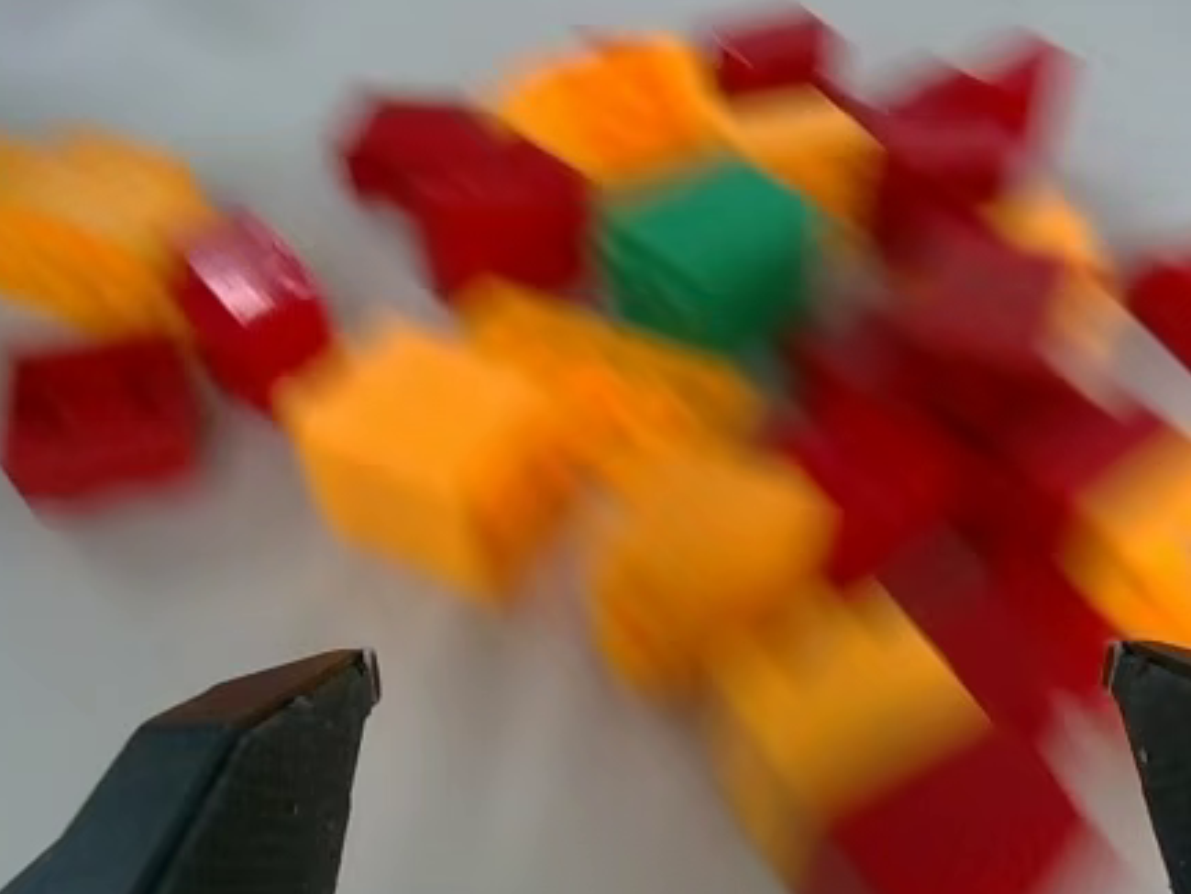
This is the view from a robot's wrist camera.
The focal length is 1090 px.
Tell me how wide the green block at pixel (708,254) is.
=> About 45 millimetres across.
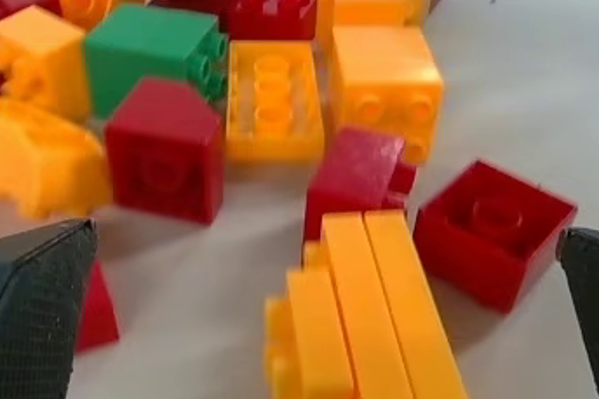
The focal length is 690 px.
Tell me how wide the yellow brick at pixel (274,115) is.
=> About 32 millimetres across.
